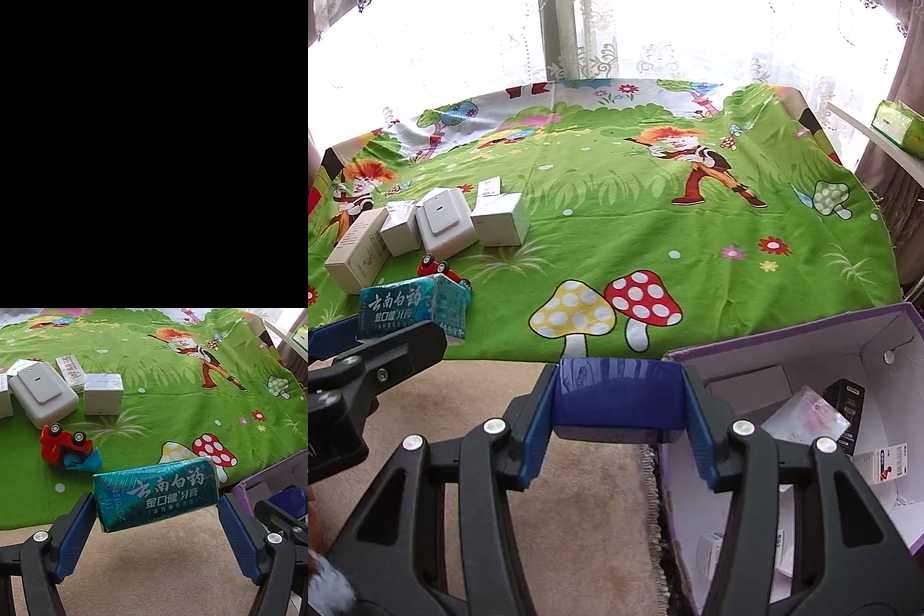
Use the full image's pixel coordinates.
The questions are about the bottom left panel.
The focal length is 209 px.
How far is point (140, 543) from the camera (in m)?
0.133
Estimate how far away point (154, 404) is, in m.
0.285
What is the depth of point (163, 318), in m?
0.521
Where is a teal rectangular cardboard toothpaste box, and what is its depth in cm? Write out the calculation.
Location: (155, 493)
Edges: (152, 465), (162, 520)
Apparent size = √((162 - 152)² + (520 - 465)²) = 56 px
Physical size ≈ 2.9 cm
Depth = focal length × physical size / apparent size = 209 × 2.9 / 56 = 10.8 cm
